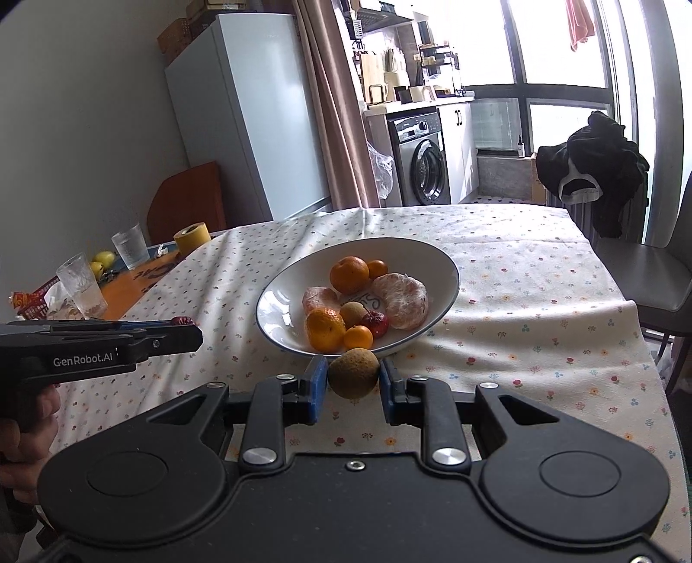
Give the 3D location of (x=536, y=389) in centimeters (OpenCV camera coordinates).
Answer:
(13.7, 7.8, 20.7)

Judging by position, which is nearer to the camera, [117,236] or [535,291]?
[535,291]

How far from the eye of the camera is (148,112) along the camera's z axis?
1081mm

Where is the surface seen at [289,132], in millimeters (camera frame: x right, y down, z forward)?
(-252, -592, 1134)

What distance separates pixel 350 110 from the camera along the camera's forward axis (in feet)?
4.11

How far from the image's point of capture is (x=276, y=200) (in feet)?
3.77

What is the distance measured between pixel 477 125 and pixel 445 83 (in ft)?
1.64

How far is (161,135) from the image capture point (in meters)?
1.17

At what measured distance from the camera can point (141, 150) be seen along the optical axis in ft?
3.66

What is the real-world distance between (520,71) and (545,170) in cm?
173.4

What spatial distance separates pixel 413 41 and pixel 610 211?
2.38m

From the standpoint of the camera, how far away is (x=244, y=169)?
1.09 m

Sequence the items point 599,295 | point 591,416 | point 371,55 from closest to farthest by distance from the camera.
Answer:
point 591,416, point 599,295, point 371,55

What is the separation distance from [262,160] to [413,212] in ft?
2.42

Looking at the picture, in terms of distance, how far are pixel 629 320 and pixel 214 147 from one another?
1360 mm

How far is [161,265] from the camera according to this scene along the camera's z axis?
2.119ft

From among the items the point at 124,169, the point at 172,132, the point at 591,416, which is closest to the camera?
the point at 591,416

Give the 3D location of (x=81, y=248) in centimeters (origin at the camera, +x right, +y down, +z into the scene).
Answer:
(-114.4, -15.6, 97.8)

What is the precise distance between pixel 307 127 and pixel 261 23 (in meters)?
0.50

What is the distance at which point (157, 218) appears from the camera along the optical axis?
3.974ft

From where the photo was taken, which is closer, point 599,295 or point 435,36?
point 599,295

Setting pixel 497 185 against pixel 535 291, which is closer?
pixel 535 291

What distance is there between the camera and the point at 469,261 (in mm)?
384
